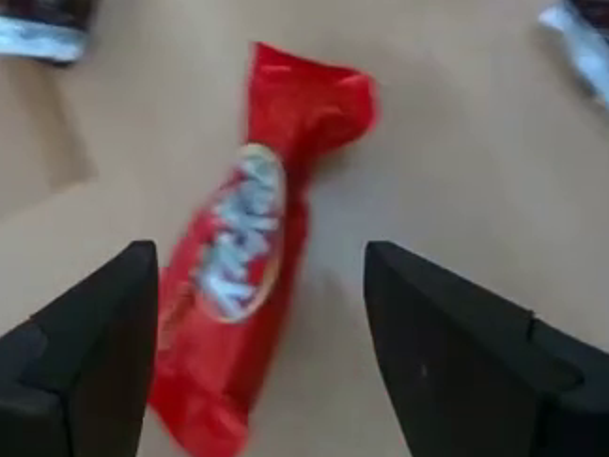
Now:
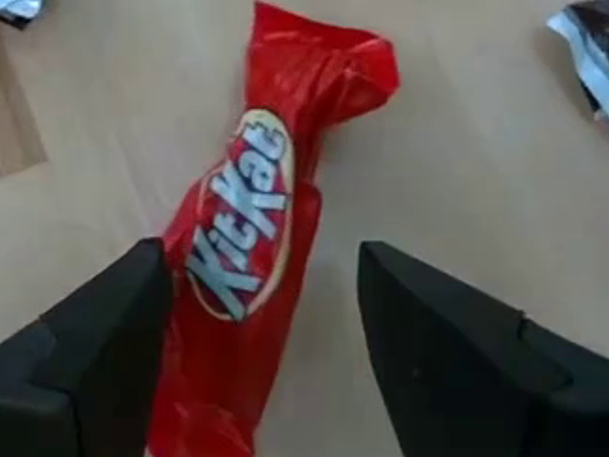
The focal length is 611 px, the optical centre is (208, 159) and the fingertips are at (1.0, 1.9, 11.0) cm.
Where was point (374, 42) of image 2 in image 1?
[354, 78]
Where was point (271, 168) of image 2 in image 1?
[266, 194]
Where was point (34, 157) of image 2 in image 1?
[85, 173]
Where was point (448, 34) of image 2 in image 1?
[447, 37]
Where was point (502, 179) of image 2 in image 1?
[502, 170]
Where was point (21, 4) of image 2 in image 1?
[65, 50]
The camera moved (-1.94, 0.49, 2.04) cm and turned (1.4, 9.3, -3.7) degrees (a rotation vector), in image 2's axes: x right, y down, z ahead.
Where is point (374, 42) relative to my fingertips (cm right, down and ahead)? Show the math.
Match in image 1: (354, 78)
Lens distortion: small
Corrected for the turn = (354, 78) rotated by (-1.4, -9.3, 3.7) degrees = (256, 101)
Parallax in x = 256 - 374 = -118 px
Pixels from centre = 256 - 208 = 48 px
Depth = (focal length · move right - pixels from centre · move ahead) / parallax = (611 · (-1.94) - 48 · 2.04) / (-118) = (-1185.34 - 97.92) / (-118) = -1283.26 / (-118) = 10.9 cm
Right of the camera = (x - centre x) · depth / focal length = (374 - 208) · 10.9 / 611 = 3.0 cm
Down from the camera = (y - centre y) · depth / focal length = (42 - 159) · 10.9 / 611 = -2.1 cm
Offset = (right, down, depth) - fingertips = (3.0, -2.1, 10.9) - (1.0, 1.9, 11.0) = (2.0, -4.0, -0.1) cm
Between the fingers? no
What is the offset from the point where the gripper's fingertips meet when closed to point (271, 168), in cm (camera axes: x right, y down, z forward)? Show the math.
Match in image 1: (266, 194)
Lens distortion: small
Corrected for the turn = (266, 194) rotated by (-1.4, -9.3, 3.7) degrees = (164, 209)
Parallax in x = 164 - 271 = -107 px
Pixels from centre = 164 - 208 = -44 px
Depth = (focal length · move right - pixels from centre · move ahead) / parallax = (611 · (-1.94) - (-44) · 2.04) / (-107) = (-1185.34 - (-89.76)) / (-107) = -1095.58 / (-107) = 10.2 cm
Right of the camera = (x - centre x) · depth / focal length = (271 - 208) · 10.2 / 611 = 1.1 cm
Down from the camera = (y - centre y) · depth / focal length = (168 - 159) · 10.2 / 611 = 0.2 cm
Offset = (right, down, depth) - fingertips = (1.1, 0.2, 10.2) - (1.0, 1.9, 11.0) = (0.1, -1.7, -0.8) cm
Between the fingers? no
